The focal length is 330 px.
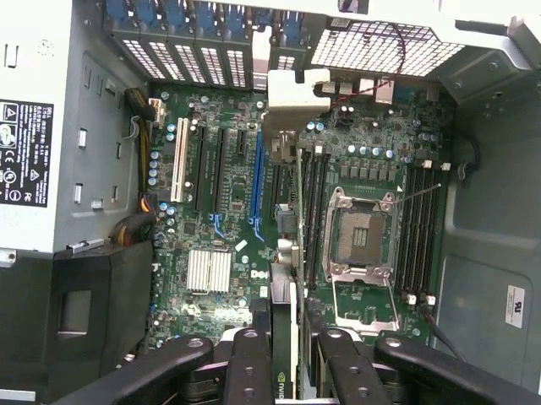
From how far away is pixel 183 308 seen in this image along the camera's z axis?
352 millimetres

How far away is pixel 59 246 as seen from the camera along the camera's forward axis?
0.21 meters

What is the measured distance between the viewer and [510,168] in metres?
0.28

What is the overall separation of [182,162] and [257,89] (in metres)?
0.11

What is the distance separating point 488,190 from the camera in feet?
0.99

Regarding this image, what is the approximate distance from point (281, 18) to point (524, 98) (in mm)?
199

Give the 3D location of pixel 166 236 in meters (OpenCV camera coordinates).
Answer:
(-0.109, 0.032, 0.350)

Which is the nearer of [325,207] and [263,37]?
[263,37]

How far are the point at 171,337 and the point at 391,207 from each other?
274mm

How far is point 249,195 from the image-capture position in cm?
35.4

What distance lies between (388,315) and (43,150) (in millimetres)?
349

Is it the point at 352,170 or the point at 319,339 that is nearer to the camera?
the point at 319,339

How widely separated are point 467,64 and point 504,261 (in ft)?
0.54

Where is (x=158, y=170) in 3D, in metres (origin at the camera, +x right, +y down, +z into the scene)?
(-0.116, -0.038, 0.346)

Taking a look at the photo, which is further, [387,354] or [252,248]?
[252,248]

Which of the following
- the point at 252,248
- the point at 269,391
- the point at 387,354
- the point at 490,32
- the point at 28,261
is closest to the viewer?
the point at 269,391

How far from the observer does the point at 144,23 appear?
0.24 metres

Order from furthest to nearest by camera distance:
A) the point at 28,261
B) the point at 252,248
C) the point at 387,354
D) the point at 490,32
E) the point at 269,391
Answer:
the point at 252,248 → the point at 490,32 → the point at 28,261 → the point at 387,354 → the point at 269,391

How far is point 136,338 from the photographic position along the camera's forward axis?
31.1 cm

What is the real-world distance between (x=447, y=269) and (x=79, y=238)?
347 mm

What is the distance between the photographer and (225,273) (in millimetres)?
349

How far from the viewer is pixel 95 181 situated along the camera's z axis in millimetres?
254

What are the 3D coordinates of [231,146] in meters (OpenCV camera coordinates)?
(-0.040, -0.064, 0.351)
